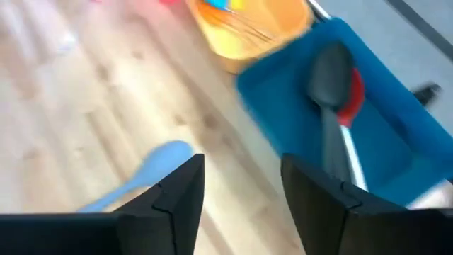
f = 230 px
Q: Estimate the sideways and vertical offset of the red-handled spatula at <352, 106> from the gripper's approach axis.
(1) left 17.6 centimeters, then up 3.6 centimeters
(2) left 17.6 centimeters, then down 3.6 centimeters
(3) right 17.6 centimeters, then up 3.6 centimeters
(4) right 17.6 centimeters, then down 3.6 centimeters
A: 4
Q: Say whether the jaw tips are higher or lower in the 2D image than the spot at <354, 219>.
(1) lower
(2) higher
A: 2
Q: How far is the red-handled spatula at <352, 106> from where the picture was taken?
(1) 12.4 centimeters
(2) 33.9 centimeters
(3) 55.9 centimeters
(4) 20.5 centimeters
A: 2
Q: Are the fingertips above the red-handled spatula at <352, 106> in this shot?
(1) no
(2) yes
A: 1
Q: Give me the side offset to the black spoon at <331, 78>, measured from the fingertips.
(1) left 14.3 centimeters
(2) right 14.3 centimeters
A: 2
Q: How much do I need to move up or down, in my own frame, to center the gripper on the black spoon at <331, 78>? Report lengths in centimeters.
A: up 0.4 centimeters
